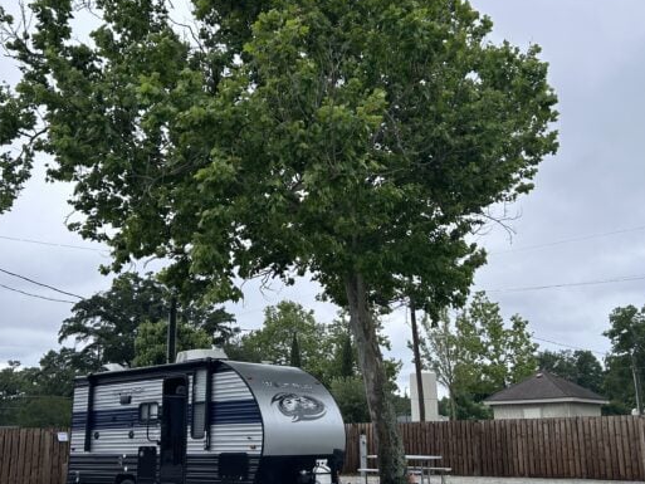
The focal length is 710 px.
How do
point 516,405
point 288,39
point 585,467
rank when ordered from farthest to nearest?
point 516,405, point 585,467, point 288,39

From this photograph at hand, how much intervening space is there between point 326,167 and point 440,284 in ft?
20.0

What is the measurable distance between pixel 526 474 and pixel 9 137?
1968 centimetres

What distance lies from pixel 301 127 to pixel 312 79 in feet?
2.89

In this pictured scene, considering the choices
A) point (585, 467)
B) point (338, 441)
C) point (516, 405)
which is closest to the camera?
point (338, 441)

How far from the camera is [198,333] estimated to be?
132ft

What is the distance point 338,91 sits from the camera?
1316 cm

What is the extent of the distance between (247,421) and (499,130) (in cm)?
771

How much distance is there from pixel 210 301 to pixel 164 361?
25.2 meters

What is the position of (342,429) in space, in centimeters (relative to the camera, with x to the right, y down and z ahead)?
(41, 387, 1462)

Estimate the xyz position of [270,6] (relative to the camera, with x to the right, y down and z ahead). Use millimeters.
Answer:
(-1052, -4795, 14432)

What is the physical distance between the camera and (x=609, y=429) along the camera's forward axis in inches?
903

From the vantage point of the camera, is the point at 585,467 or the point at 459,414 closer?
the point at 585,467

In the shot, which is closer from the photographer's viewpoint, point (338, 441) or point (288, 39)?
point (288, 39)

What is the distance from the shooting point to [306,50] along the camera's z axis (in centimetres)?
1404

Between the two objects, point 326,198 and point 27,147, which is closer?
point 326,198

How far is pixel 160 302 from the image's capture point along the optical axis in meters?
60.0

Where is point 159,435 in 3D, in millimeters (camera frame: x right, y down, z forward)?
(-3353, 3970, 14509)

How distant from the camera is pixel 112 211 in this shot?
1551 cm

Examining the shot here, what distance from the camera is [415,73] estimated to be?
1438cm

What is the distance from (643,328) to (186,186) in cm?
7660

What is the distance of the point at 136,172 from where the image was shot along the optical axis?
558 inches

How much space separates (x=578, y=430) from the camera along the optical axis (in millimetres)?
23691
